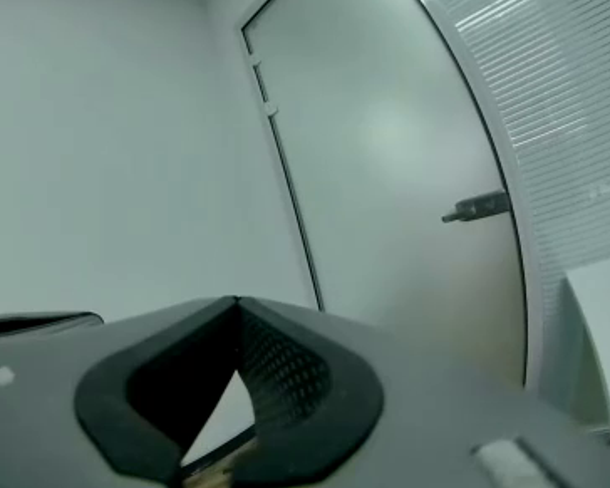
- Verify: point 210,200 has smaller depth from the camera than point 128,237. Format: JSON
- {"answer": false}
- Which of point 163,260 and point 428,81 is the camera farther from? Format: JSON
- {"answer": "point 163,260"}
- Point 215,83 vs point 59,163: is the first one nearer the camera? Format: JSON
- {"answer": false}
